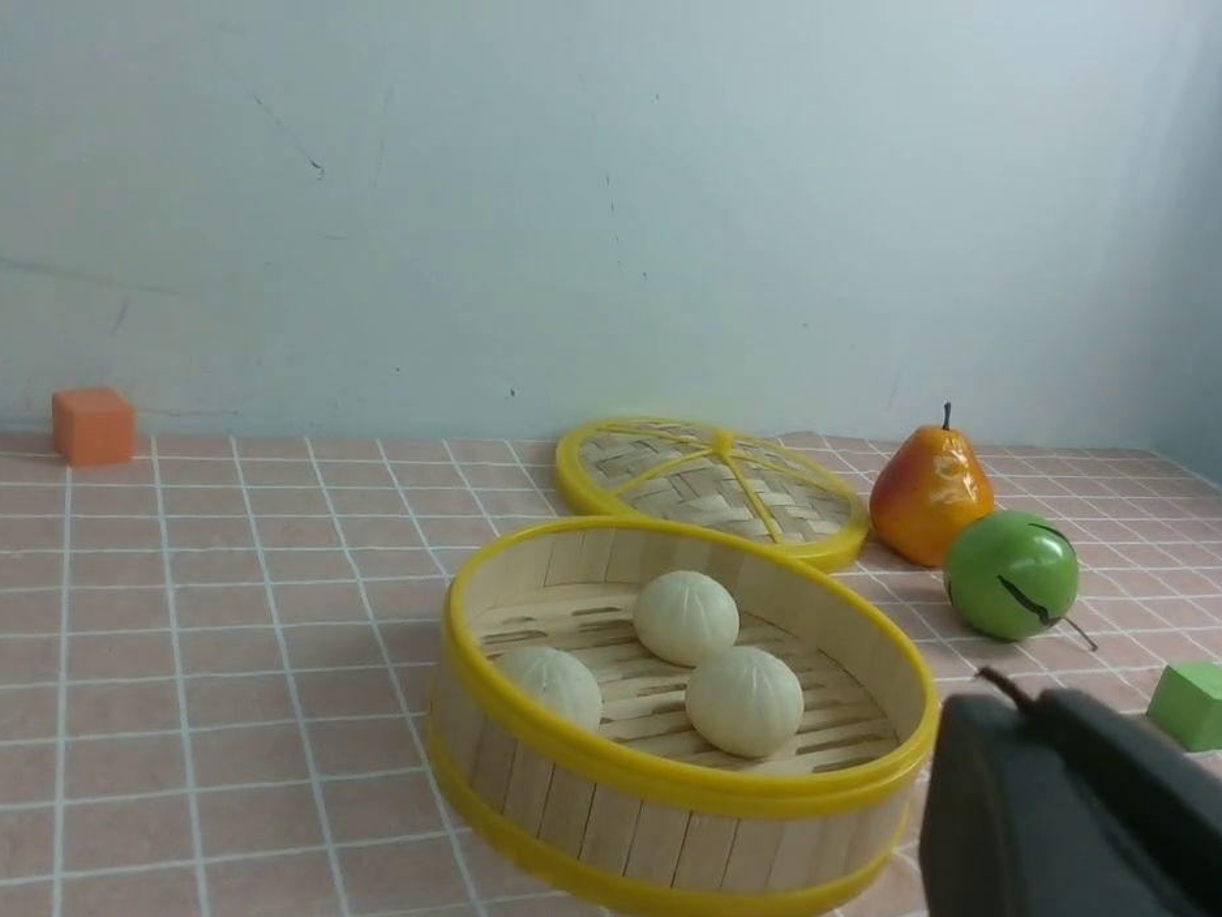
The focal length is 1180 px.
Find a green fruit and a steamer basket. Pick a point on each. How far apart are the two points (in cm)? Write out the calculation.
Green fruit: at (1010, 565), depth ≈ 68.8 cm
Steamer basket: at (697, 836), depth ≈ 44.7 cm
Offset across the image ≈ 22.6 cm
Depth offset = 68.8 − 44.7 = 24.1 cm
Total distance = √(offset across the image² + depth offset²) = √(22.6² + 24.1²) = 33.0 cm
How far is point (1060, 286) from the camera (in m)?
1.056
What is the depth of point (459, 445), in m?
0.880
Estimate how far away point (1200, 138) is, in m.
1.036
